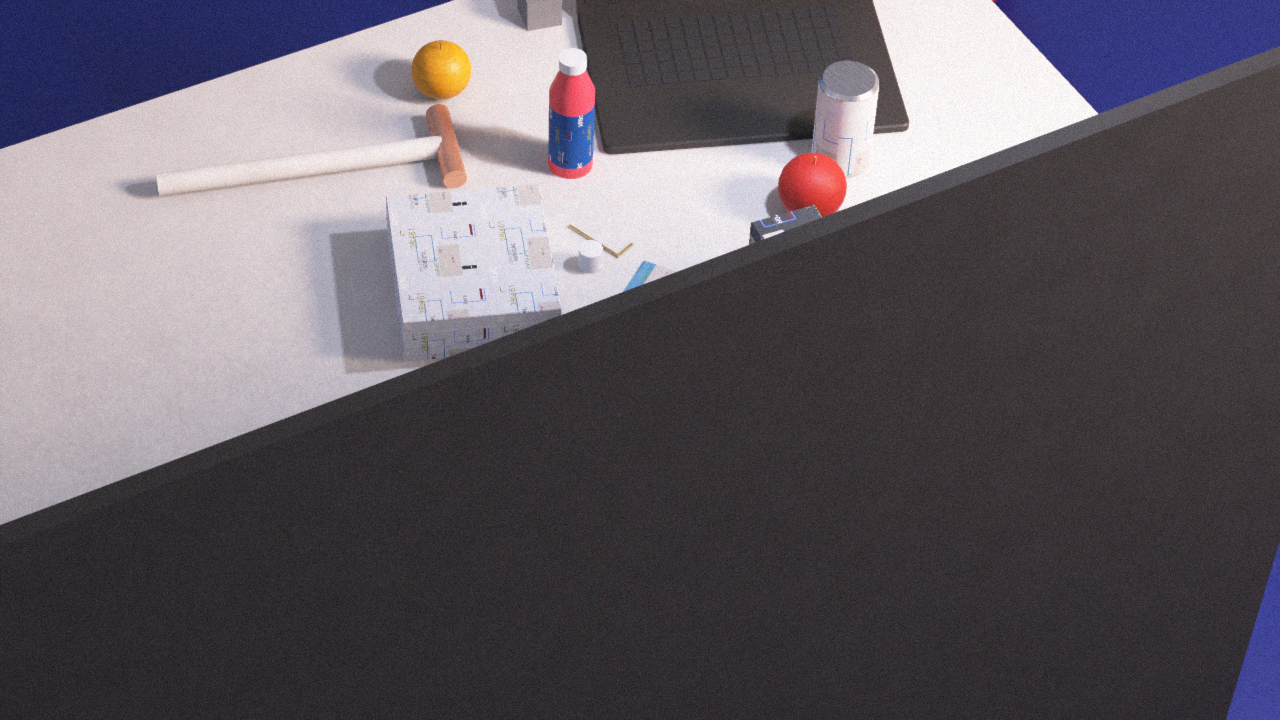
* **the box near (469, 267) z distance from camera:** 313 centimeters.
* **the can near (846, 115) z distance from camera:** 325 centimeters.
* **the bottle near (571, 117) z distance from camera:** 324 centimeters.
